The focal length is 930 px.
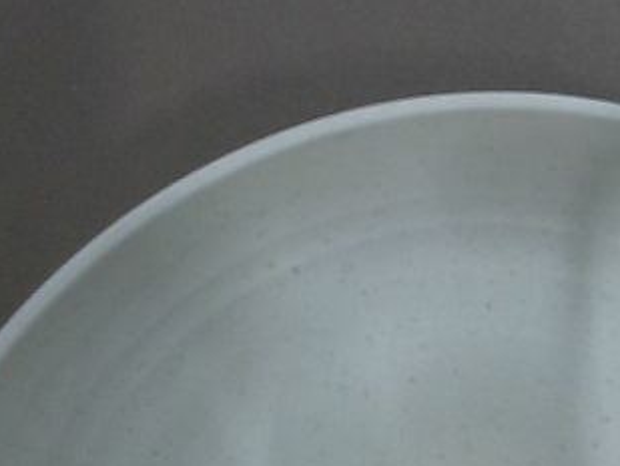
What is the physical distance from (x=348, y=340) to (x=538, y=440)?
38 millimetres

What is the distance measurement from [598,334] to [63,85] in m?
0.107

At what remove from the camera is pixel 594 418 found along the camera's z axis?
0.164 meters

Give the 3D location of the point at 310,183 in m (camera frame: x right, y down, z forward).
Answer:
(0.000, -0.008, 0.152)

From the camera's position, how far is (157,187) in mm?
172

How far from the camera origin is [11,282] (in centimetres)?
17.1

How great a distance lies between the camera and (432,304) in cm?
16.5

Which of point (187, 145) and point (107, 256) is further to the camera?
point (187, 145)

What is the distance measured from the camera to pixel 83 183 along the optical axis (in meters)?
0.173

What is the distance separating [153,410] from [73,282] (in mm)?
29

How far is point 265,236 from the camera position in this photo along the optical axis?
0.510 ft

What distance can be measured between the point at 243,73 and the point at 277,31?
10 mm

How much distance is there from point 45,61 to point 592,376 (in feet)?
0.376

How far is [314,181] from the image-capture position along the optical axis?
152 mm

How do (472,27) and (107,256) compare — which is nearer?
(107,256)

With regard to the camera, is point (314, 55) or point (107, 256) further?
point (314, 55)

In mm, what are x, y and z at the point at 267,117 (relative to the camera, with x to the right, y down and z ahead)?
(-8, -21, 174)

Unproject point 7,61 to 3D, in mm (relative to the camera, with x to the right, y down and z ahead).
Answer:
(-55, -31, 175)

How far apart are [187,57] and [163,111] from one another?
1.1cm

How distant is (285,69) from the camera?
175 mm

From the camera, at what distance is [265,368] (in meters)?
0.163
